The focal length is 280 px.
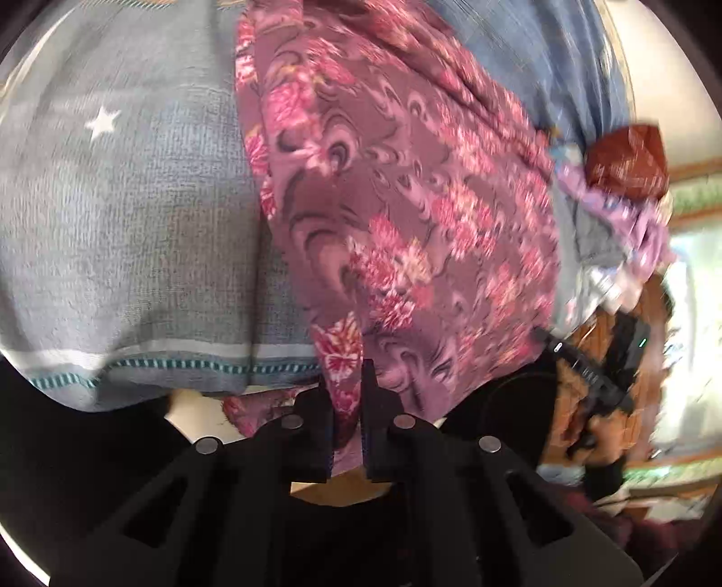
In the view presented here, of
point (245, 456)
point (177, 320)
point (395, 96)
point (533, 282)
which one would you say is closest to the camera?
point (245, 456)

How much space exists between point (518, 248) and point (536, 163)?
0.181 m

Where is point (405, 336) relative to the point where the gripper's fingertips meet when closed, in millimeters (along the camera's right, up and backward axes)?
(30, 13, -15)

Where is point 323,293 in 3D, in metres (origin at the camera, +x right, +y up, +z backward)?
(-0.010, 0.001, -0.101)

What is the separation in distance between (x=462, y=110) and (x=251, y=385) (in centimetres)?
26.6

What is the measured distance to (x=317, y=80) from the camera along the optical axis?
0.108 metres

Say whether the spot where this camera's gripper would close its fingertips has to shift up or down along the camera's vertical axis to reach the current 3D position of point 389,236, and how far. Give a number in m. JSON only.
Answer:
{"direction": "up", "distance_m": 0.064}

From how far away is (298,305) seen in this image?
12.5 cm

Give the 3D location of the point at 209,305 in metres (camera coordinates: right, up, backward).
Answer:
(-0.053, -0.004, -0.096)

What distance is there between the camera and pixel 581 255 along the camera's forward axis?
0.504 metres

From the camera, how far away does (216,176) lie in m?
0.095

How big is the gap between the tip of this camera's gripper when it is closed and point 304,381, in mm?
25

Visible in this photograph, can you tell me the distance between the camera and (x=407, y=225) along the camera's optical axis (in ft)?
0.466

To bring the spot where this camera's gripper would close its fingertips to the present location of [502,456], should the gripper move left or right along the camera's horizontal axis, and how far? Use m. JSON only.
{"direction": "right", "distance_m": 0.044}

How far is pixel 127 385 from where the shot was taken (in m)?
0.086

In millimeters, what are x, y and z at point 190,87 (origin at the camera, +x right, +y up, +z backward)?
(-71, 93, -83)

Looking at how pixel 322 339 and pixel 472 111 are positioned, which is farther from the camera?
pixel 472 111

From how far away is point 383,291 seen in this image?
0.133 meters

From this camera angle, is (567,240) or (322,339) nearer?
(322,339)

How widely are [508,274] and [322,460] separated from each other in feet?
0.721

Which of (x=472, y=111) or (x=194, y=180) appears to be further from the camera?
(x=472, y=111)

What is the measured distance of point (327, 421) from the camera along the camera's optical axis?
0.272 feet

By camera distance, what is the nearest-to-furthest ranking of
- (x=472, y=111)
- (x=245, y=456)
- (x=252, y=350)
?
(x=245, y=456), (x=252, y=350), (x=472, y=111)

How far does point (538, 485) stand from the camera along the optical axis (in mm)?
48

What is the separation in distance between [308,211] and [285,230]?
0.45 inches

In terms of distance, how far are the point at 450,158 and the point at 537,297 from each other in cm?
21.1
